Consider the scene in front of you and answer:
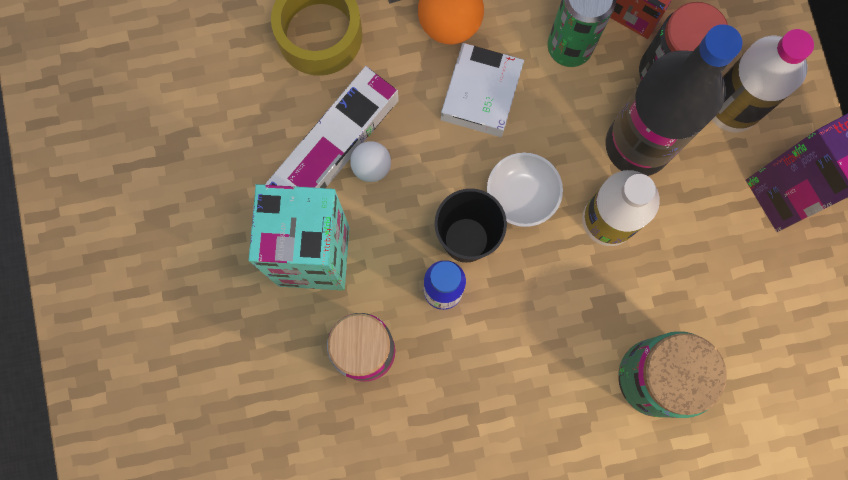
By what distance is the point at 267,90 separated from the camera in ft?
3.517

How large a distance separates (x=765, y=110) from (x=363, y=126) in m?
0.425

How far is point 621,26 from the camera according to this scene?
1087 millimetres

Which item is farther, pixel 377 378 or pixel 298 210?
pixel 377 378

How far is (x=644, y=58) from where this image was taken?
104.7cm

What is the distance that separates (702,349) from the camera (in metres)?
0.903

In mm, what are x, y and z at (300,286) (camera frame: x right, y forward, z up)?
(-133, 1018, -50)

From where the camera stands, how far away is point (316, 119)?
1.066 metres

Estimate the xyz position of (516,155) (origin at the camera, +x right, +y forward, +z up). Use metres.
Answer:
(0.101, 1.033, 0.092)

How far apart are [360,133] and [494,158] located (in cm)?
15.4

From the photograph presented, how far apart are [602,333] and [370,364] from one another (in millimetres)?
274

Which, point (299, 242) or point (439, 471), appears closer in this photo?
point (299, 242)

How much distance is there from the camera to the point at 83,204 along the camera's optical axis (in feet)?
3.438

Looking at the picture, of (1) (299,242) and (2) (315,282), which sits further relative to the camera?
(2) (315,282)

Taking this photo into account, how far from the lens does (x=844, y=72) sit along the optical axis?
135.8 cm

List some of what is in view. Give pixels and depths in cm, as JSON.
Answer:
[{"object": "jar", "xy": [361, 347], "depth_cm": 90.6}, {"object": "cup", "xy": [470, 224], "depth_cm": 104.2}]

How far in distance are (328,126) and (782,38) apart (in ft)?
1.531

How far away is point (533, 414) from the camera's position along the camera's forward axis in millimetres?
1010
